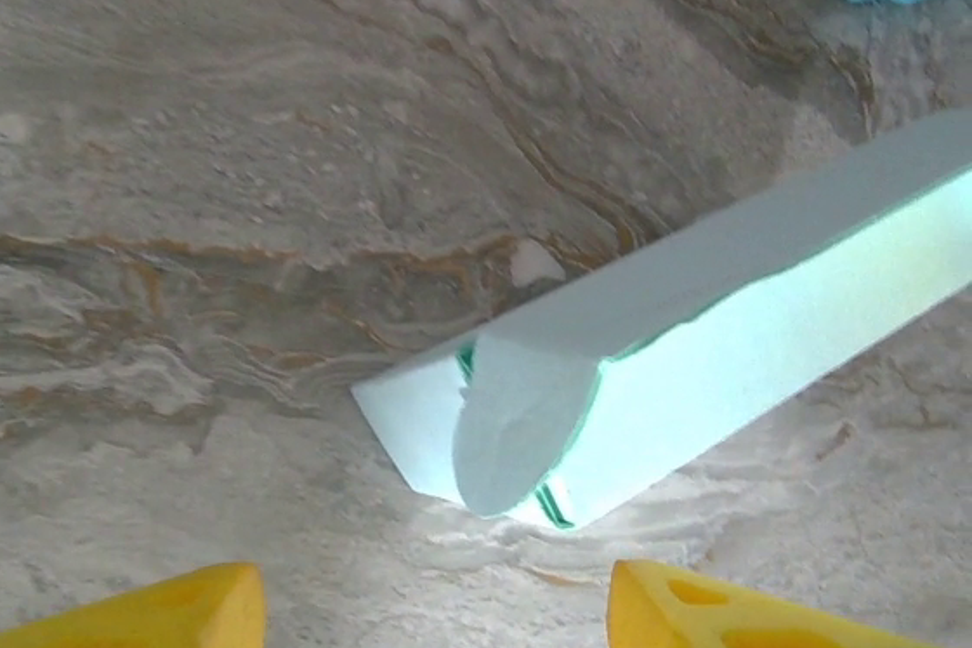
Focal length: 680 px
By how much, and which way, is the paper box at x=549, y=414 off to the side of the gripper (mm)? 18 right
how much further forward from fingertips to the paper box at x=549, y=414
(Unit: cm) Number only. 2.5
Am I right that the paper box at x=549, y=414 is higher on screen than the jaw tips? yes
